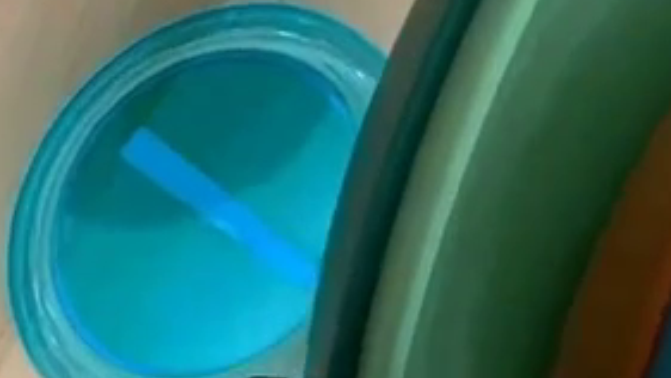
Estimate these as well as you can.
<question>Please compute the straight-line distance between point (311, 94) and the small teal plate located at (185, 218).</question>
<answer>distance from point (311, 94) to the small teal plate located at (185, 218) is roughly 0.060 m</answer>
<question>Estimate how far from the lens the small teal plate located at (185, 218) is.</question>
<answer>The small teal plate located at (185, 218) sits 0.257 m from the camera.</answer>
<question>Say which is nearer to the lens: point (79, 10) or point (548, 159).</question>
<answer>Out of point (79, 10) and point (548, 159), closest to the camera is point (548, 159).</answer>
<question>What's the range from the camera to point (550, 32)?</question>
<answer>From the lens, point (550, 32) is about 0.121 m away.</answer>
<question>Say the depth of point (311, 94).</question>
<answer>Measured from the camera, point (311, 94) is 0.270 m away.</answer>
<question>If I'm looking through this camera, how far away is point (17, 254)?</question>
<answer>The camera is separated from point (17, 254) by 0.227 m.</answer>
